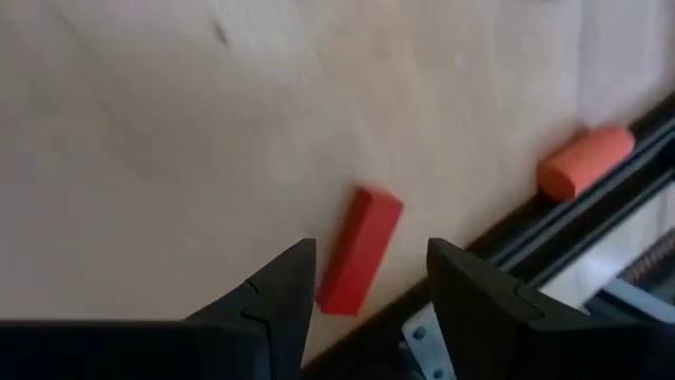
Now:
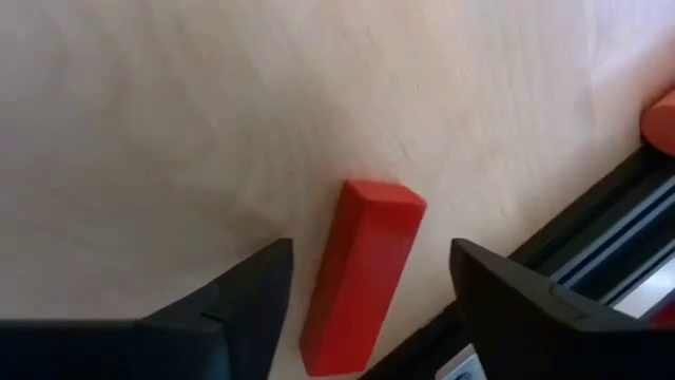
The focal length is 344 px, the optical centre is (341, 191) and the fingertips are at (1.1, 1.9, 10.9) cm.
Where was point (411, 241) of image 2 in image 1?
[394, 229]
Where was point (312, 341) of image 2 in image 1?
[326, 290]
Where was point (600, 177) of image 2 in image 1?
[513, 211]
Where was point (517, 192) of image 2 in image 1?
[461, 214]
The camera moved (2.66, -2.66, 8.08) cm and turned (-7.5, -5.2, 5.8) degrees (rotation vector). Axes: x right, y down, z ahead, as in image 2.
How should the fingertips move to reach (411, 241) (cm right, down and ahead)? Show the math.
Match in image 1: (394, 229)
Lens distortion: small
Without the rotation = (394, 229) rotated by (7.5, 5.2, -5.8) degrees = (428, 177)
Shift in y = 177 - 241 = -64 px
Pixels from centre = 177 - 191 = -14 px
Depth = (focal length · move down - pixels from centre · move ahead) / shift = (344 · (-2.66) - (-14) · 8.08) / (-64) = (-915.04 - (-113.12)) / (-64) = -801.92 / (-64) = 12.5 cm
Right of the camera = (x - centre x) · depth / focal length = (411 - 341) · 12.5 / 344 = 2.5 cm
Down from the camera = (y - centre y) · depth / focal length = (241 - 191) · 12.5 / 344 = 1.8 cm
From the fingertips = (right, down, depth) - fingertips = (2.5, 1.8, 12.5) - (1.1, 1.9, 10.9) = (1.4, -0.1, 1.6) cm
Between the fingers? no
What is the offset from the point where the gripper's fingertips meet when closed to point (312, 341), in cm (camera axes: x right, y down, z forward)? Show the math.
Match in image 1: (326, 290)
Lens distortion: small
Without the rotation = (326, 290) rotated by (7.5, 5.2, -5.8) degrees = (365, 242)
Shift in y = 242 - 341 = -99 px
Pixels from centre = 242 - 191 = 51 px
Depth = (focal length · move down - pixels from centre · move ahead) / shift = (344 · (-2.66) - 51 · 8.08) / (-99) = (-915.04 - 412.08) / (-99) = -1327.12 / (-99) = 13.4 cm
Right of the camera = (x - centre x) · depth / focal length = (312 - 341) · 13.4 / 344 = -1.1 cm
Down from the camera = (y - centre y) · depth / focal length = (341 - 191) · 13.4 / 344 = 5.8 cm
From the fingertips = (right, down, depth) - fingertips = (-1.1, 5.8, 13.4) - (1.1, 1.9, 10.9) = (-2.2, 3.9, 2.5) cm
Between the fingers? no
